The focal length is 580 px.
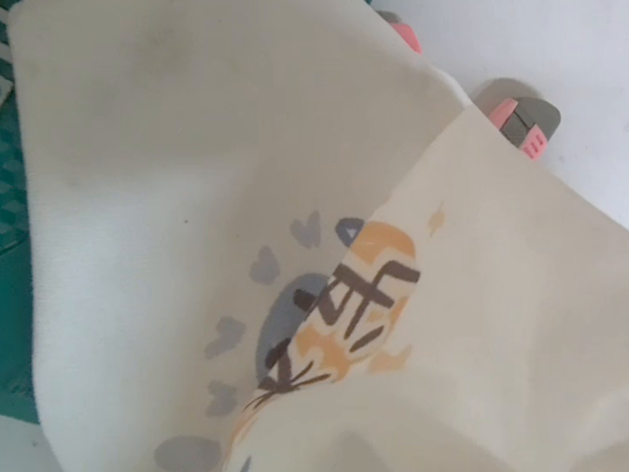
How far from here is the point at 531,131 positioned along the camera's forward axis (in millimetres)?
289

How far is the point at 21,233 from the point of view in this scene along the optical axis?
0.20 meters

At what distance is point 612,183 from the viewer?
319mm

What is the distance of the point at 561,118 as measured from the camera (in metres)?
0.31
